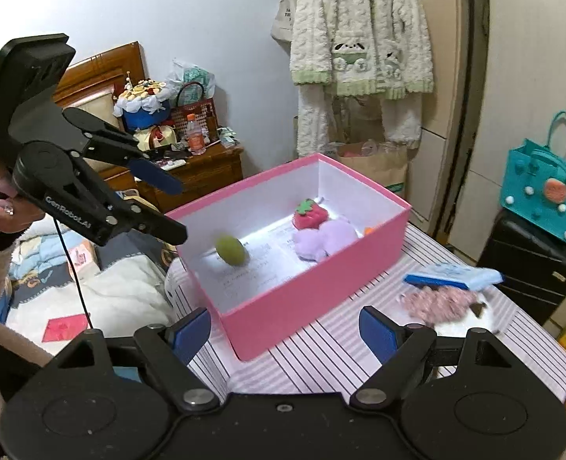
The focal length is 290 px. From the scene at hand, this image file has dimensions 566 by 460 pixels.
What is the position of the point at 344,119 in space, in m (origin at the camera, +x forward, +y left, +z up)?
(1.526, -0.339, 0.618)

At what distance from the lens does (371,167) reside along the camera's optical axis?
1.150 m

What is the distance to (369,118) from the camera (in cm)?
138.0

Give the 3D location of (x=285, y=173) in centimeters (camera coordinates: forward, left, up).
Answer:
(48.0, -0.4, 9.3)

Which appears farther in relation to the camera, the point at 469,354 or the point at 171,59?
the point at 171,59

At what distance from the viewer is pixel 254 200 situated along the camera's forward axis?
47.1 centimetres

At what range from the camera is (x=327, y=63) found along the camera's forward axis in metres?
0.824

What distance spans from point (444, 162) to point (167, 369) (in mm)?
1363

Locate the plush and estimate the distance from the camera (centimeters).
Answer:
(446,304), 26.9 centimeters

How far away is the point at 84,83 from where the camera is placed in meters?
0.966

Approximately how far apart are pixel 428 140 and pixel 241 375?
1.255 meters

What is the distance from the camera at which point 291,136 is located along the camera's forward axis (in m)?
1.670

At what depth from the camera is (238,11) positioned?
1120 mm

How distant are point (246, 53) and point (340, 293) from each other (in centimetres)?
136.2

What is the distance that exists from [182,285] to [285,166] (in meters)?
0.253

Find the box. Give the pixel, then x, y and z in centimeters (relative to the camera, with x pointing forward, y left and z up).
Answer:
[320,277], at (31.9, -4.1, -5.2)

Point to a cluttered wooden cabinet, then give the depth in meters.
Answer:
[206,171], 1.158 meters

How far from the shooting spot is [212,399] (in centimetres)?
5.2

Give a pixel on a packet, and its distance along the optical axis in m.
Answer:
(451,279), 0.315 m

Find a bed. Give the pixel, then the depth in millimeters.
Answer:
(93, 284), 746 millimeters

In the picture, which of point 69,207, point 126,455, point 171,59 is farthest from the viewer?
point 171,59

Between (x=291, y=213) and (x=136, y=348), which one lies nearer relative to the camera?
(x=136, y=348)
